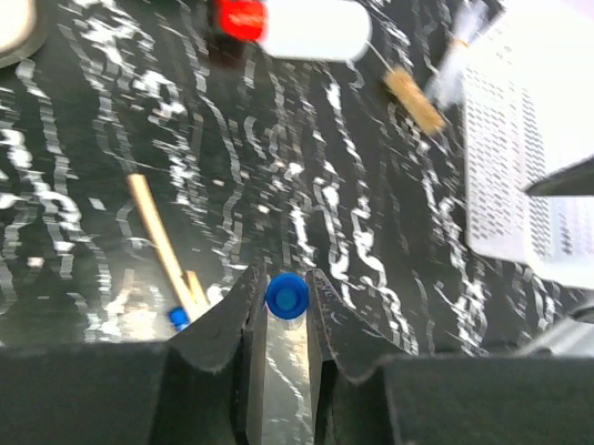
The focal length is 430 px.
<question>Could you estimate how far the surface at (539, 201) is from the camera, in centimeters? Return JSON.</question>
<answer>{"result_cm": 62.8}</answer>
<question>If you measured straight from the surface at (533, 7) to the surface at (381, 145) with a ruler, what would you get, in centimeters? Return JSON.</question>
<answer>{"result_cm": 27.0}</answer>
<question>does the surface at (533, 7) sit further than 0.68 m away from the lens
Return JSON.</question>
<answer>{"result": false}</answer>
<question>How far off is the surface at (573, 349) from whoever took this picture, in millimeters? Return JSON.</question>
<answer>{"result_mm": 635}</answer>
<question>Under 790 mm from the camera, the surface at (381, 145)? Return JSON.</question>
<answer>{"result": true}</answer>
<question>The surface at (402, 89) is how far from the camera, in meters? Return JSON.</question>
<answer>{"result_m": 0.500}</answer>
